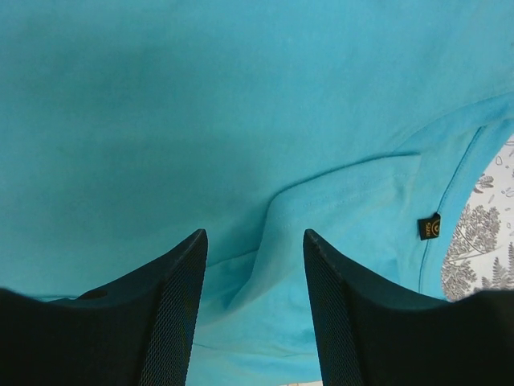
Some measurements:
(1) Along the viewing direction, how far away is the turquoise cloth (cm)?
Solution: 15.0 centimetres
